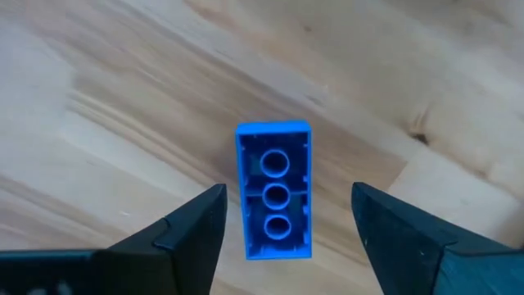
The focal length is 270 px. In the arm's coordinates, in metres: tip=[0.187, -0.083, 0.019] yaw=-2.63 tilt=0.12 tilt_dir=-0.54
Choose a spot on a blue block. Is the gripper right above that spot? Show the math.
Blue block: at (274, 190)
Going straight down, the gripper lands at: (291, 180)
Error right in the image ≈ -0.008 m
Error up in the image ≈ -0.006 m
Image right, in the arm's axes = (cos(yaw), sin(yaw)) = (cos(-2.63), sin(-2.63)) = (-0.872, -0.490)
Image up, in the arm's axes = (-sin(yaw), cos(yaw)) = (0.490, -0.872)
Move = error right * image right + error up * image up = -0.008 * (-0.872, -0.490) + (-0.006) * (0.490, -0.872) = (0.004, 0.009) m
New position = tip + move = (0.187, -0.083) + (0.004, 0.009) = (0.191, -0.074) m
Distance to move = sqrt(0.004^2 + 0.009^2) = 0.010 m
Lined up (within 0.02 m)? 0.010 < 0.02, so yes
